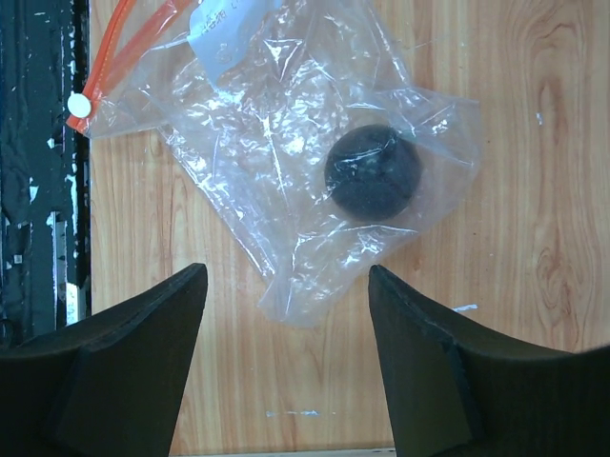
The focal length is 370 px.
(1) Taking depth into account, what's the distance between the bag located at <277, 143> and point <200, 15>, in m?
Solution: 0.109 m
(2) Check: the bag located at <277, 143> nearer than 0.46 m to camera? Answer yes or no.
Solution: yes
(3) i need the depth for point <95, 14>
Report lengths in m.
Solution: 0.296 m
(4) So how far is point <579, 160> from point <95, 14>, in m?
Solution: 0.396 m
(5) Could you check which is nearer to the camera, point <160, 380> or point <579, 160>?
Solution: point <160, 380>
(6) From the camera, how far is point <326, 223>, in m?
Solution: 0.276 m
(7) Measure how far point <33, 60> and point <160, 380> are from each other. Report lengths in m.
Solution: 0.321 m
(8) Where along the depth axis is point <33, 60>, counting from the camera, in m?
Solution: 0.299 m
